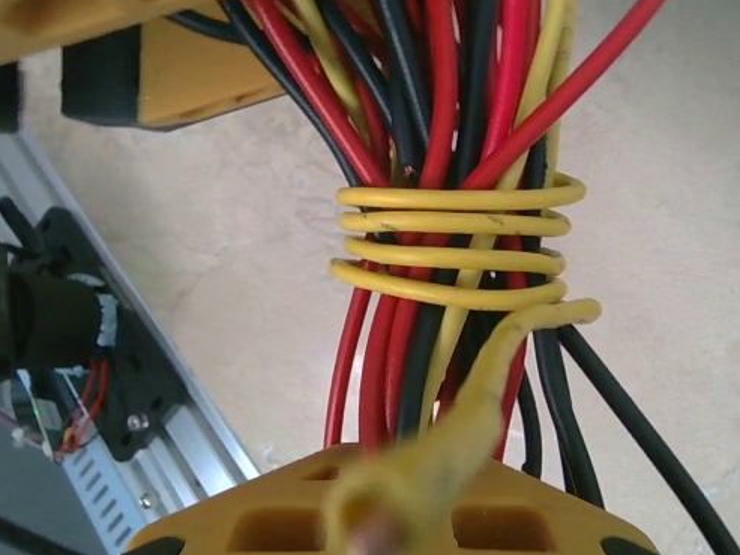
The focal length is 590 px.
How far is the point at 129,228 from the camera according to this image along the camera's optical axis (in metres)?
0.434

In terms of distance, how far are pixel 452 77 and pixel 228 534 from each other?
2.51 inches

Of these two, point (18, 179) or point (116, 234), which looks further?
point (18, 179)

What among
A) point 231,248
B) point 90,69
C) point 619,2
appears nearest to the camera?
point 90,69

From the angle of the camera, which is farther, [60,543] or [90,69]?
[60,543]

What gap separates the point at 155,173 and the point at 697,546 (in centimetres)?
39.6

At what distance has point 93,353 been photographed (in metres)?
0.409

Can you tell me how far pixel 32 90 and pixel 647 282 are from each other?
0.510m

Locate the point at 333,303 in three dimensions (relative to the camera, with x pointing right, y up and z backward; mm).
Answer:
(-21, -15, -350)

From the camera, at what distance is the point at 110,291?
425 millimetres

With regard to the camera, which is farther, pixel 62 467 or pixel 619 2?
pixel 62 467

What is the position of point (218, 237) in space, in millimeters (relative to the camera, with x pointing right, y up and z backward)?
(-101, 27, -396)

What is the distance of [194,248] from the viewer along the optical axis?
0.404 m

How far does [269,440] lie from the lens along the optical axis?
36.0cm

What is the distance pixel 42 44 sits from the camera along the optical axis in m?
0.063

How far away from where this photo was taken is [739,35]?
0.268m

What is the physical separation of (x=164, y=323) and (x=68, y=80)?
303mm

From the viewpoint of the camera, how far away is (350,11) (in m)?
0.084

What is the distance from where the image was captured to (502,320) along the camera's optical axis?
88 mm

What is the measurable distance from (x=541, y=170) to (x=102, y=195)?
43.4 centimetres

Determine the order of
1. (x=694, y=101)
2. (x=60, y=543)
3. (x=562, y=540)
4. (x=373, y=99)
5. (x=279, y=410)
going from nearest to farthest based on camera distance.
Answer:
(x=562, y=540)
(x=373, y=99)
(x=694, y=101)
(x=279, y=410)
(x=60, y=543)

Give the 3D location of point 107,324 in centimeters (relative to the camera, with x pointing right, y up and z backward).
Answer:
(-17.9, -3.2, -40.9)

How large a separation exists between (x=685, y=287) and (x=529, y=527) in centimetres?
23.5
